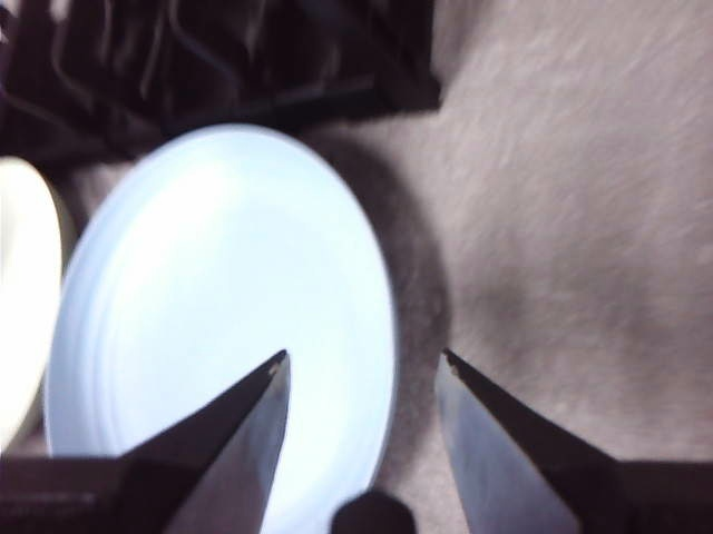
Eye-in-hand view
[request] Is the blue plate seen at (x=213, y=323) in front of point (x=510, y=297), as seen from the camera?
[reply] no
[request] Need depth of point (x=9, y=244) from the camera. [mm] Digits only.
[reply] 346
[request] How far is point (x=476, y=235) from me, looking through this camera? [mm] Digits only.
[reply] 187
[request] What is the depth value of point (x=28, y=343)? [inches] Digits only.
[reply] 12.4
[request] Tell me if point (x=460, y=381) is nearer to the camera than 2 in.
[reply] no
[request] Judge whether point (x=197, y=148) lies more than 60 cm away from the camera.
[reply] no
